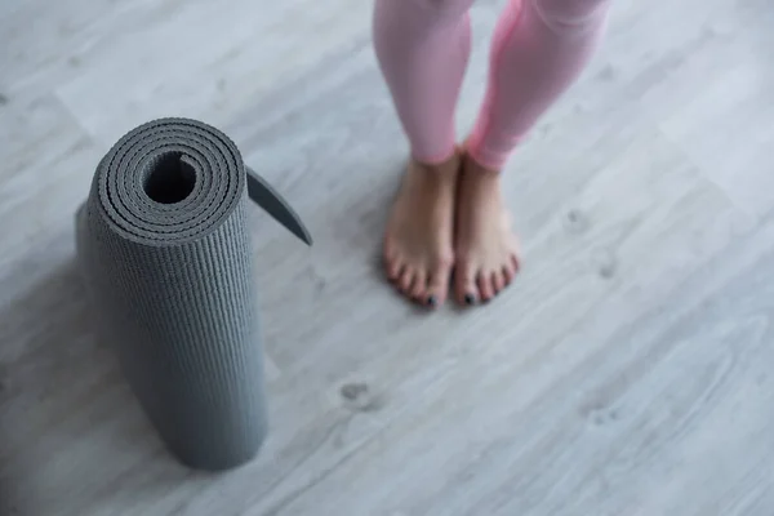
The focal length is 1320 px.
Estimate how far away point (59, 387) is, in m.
2.298
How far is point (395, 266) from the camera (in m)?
2.408
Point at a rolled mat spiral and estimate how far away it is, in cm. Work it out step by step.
Location: (182, 284)
Edge pixels: (154, 121), (213, 467)
Span in pixels = √((213 − 154)² + (467 − 121)²) = 351 px
True span ≈ 46.0 cm
Distance from the camera = focal length × true span / span in pixels = 1320 × 46.0 / 351 = 173.0 cm
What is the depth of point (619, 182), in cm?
253.2
